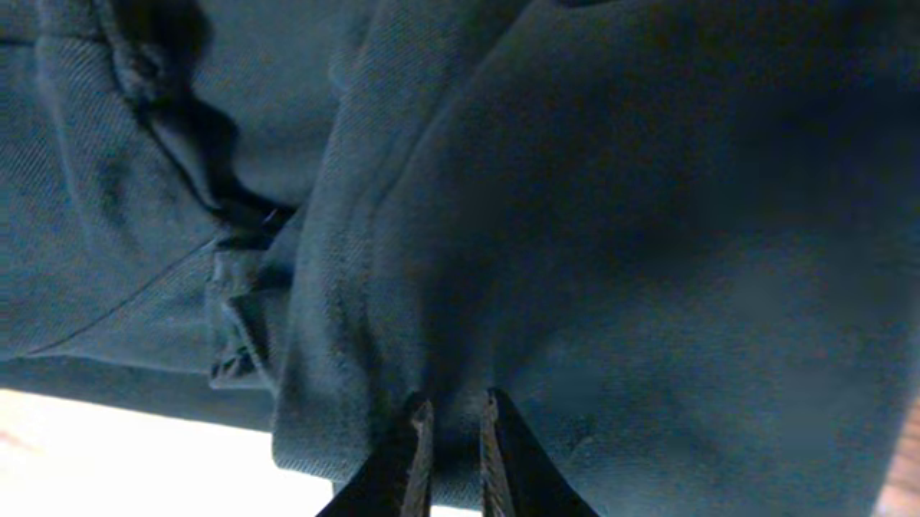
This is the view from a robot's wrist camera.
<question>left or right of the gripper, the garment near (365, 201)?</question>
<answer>Left.</answer>
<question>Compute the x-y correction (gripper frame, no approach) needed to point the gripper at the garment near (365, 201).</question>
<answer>Left: 2.1 cm and up: 3.8 cm.</answer>
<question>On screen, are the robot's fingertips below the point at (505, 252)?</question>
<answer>Yes.</answer>
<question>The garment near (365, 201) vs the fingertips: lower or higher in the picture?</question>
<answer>Higher.</answer>
